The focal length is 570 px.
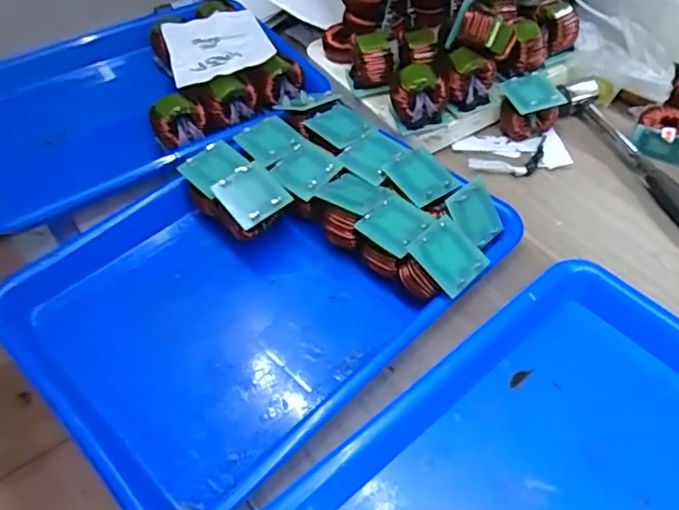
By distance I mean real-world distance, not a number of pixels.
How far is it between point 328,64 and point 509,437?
0.425 meters

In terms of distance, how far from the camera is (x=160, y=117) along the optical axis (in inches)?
20.45

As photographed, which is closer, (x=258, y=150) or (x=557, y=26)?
(x=258, y=150)

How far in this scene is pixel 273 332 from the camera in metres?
0.421

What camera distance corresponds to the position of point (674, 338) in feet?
1.200

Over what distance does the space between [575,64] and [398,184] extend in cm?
26.1

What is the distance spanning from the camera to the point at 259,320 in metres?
0.431

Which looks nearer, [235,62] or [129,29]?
[235,62]

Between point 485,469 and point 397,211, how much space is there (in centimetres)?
19.0

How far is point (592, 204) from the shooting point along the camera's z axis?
481 millimetres

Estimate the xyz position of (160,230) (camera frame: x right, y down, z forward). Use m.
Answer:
(-0.148, -0.020, 0.493)

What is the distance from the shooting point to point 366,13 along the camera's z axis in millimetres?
564

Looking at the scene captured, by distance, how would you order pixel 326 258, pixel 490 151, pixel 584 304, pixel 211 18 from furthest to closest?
pixel 211 18 → pixel 490 151 → pixel 326 258 → pixel 584 304

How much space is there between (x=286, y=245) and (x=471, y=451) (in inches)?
8.70

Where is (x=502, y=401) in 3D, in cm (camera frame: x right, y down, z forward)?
(10.7, 9.5, 36.3)

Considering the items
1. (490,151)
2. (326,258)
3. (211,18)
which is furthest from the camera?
(211,18)

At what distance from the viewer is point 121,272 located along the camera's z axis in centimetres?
47.2

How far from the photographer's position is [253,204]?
442 mm

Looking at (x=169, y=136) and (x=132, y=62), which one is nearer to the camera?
(x=169, y=136)

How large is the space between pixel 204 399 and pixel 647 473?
284 millimetres

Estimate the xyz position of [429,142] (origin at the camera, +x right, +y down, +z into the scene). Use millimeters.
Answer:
(84, -103, 521)

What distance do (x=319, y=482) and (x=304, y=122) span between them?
30.5cm

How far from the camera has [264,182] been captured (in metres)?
0.459
